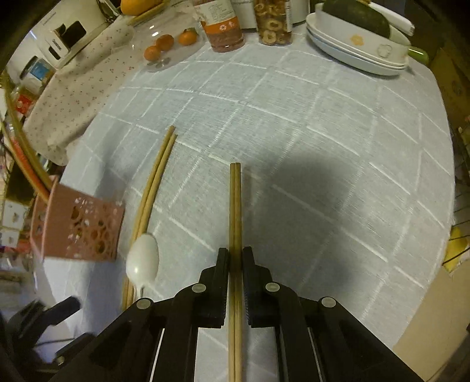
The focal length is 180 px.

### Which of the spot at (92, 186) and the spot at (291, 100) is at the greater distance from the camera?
spot at (92, 186)

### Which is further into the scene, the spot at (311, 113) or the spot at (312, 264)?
spot at (311, 113)

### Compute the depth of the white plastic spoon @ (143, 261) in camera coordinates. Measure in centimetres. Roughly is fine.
15

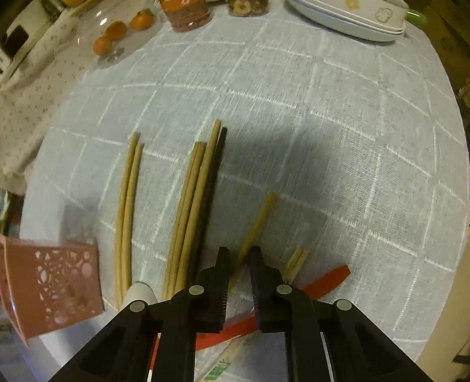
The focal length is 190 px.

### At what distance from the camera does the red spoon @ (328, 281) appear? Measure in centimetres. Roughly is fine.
11

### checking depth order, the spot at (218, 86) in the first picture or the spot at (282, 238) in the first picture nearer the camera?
spot at (282, 238) in the first picture

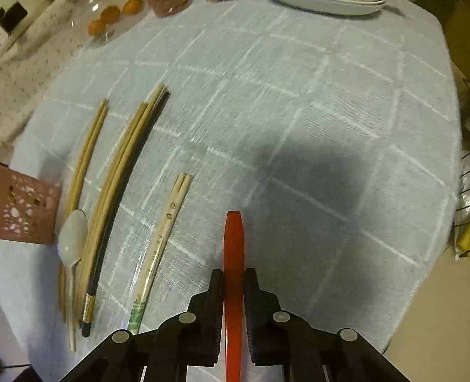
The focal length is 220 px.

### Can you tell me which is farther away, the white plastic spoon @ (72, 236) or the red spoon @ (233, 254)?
white plastic spoon

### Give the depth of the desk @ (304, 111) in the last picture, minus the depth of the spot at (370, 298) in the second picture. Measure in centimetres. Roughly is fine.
6

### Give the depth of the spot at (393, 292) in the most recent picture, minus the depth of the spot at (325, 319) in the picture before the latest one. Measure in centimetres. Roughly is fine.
5

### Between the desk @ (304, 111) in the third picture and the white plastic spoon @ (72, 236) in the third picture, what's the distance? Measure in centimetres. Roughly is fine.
23

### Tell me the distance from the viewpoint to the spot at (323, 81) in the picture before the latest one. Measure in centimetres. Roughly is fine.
14

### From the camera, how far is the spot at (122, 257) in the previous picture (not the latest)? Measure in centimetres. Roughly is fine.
13

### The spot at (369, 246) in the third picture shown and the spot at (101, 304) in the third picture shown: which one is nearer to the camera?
spot at (369, 246) in the third picture shown

